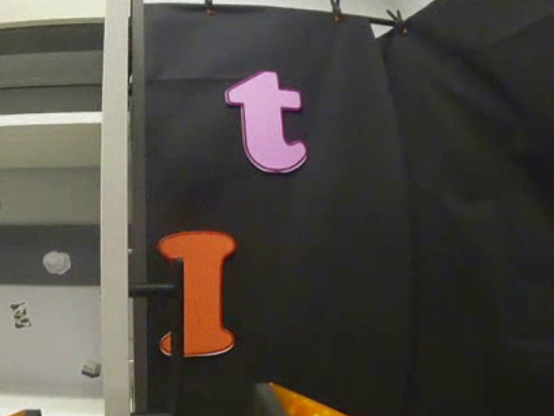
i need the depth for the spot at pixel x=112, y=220 approximately 0.176 metres
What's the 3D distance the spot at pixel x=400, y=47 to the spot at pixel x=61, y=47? approximately 0.731 metres
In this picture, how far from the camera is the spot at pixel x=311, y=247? approximately 0.746 metres
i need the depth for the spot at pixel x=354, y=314 approximately 0.747 metres
